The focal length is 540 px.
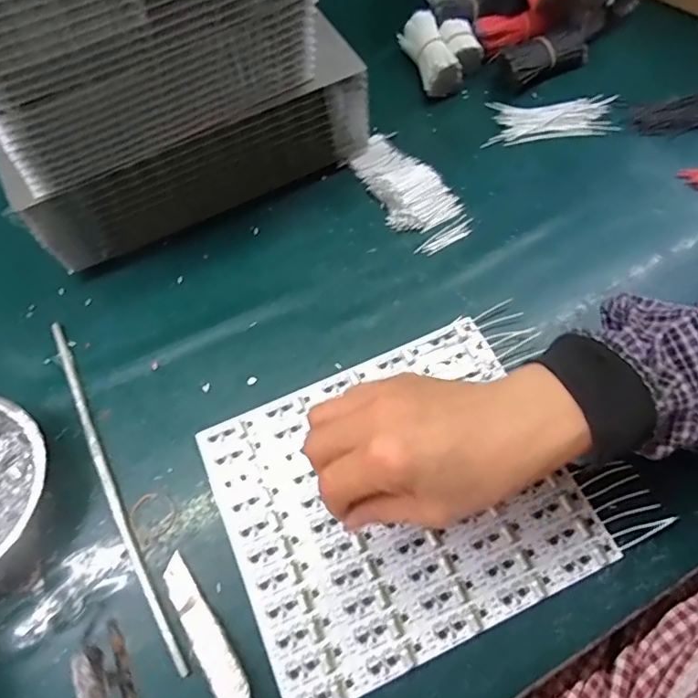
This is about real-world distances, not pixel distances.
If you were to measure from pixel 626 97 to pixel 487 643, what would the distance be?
20.00 inches

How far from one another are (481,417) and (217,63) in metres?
0.307

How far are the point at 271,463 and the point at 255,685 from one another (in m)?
0.136

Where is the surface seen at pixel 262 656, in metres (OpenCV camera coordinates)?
(-0.054, 0.191, 0.342)

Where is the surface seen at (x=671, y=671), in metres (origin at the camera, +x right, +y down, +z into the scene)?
(0.217, 0.217, 0.376)

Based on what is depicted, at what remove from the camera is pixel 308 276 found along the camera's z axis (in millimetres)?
466

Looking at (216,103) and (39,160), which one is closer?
(39,160)

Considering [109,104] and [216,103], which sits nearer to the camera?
[109,104]

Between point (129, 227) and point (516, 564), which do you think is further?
point (129, 227)

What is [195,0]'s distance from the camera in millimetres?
331

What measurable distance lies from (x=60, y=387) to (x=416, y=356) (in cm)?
27.9

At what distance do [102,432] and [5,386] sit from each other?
0.095 metres

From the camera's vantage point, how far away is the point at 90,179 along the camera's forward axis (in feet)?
1.313

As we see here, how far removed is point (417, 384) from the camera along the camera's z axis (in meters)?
0.288

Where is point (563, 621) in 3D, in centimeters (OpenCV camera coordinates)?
(13.5, 17.1, 34.9)

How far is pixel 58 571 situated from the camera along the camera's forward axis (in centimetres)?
36.8

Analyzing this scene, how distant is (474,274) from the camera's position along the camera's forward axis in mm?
461

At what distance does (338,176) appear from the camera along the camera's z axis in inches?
20.20

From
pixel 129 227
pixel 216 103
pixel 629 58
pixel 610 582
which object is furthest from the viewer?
pixel 629 58

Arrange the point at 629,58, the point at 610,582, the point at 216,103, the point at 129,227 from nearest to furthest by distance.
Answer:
the point at 610,582
the point at 216,103
the point at 129,227
the point at 629,58

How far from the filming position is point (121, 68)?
34.3 centimetres

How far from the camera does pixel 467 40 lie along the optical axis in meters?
0.550
